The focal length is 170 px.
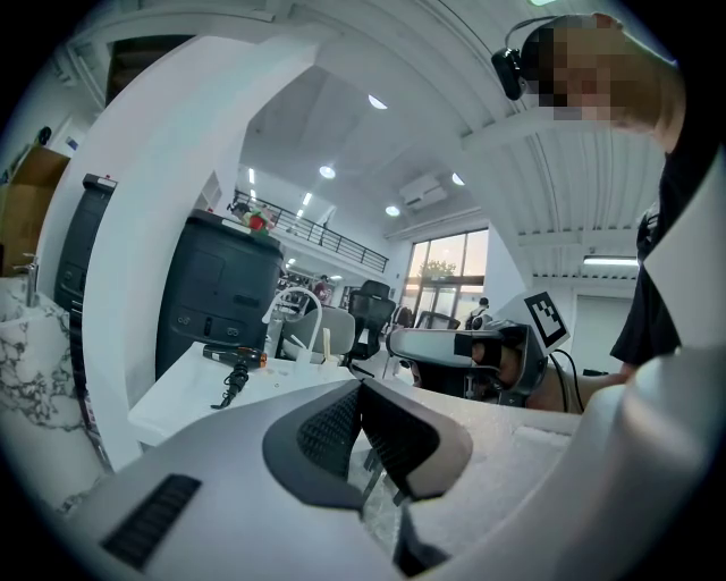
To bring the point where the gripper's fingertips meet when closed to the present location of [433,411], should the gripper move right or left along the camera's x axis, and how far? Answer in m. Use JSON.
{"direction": "right", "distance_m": 0.024}

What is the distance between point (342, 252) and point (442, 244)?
3.86 m

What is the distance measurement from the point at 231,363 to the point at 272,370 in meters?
0.17

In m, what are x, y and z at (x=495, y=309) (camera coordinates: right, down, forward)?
(3.282, 0.466, 3.612)

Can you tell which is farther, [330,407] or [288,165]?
[288,165]

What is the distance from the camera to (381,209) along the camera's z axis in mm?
6054

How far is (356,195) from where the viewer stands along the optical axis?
5.62 metres

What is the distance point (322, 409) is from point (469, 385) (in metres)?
0.14

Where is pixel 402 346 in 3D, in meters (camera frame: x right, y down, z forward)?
(0.029, 0.042, 0.121)

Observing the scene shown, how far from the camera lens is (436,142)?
1.26m

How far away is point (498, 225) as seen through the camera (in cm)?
199.0

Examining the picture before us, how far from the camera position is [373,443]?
0.284 ft

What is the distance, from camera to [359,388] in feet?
0.32

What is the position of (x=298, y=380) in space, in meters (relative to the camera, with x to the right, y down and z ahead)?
(-0.262, 0.374, 0.637)

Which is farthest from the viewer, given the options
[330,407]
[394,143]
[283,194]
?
[283,194]

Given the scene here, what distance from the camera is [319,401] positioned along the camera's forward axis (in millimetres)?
76

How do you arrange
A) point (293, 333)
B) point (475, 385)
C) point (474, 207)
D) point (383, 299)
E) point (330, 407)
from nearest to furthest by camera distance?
point (330, 407)
point (475, 385)
point (293, 333)
point (383, 299)
point (474, 207)

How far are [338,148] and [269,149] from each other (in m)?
2.20

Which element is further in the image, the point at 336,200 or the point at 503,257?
the point at 336,200

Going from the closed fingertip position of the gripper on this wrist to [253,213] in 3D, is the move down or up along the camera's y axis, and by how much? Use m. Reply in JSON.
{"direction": "up", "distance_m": 0.424}

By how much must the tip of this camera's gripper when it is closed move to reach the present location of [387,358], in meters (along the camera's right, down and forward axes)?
(0.303, 0.788, 1.925)

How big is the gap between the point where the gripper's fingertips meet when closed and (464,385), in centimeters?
9.4

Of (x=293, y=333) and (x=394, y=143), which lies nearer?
(x=293, y=333)

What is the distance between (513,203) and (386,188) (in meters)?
4.38

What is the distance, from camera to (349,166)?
4585mm

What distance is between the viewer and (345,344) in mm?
1071

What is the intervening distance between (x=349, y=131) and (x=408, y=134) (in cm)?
151.4
